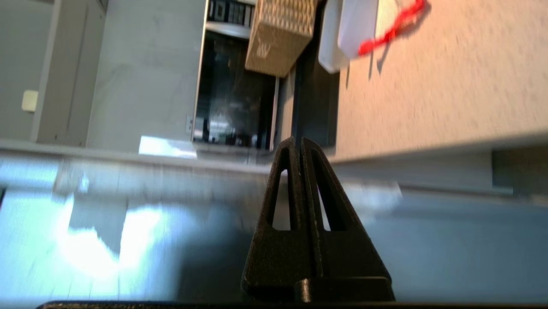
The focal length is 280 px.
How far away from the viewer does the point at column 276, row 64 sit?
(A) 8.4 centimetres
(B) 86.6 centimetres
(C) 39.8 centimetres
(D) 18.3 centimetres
(B)
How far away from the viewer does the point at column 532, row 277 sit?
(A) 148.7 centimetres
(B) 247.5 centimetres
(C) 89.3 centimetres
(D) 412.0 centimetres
(C)
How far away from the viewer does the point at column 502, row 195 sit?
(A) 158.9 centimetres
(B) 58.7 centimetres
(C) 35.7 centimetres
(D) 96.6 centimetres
(D)
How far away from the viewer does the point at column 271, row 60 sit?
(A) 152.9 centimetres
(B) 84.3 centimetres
(B)
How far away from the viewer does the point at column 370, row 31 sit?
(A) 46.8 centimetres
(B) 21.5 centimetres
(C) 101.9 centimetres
(A)
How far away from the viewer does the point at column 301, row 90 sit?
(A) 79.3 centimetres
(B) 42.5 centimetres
(A)
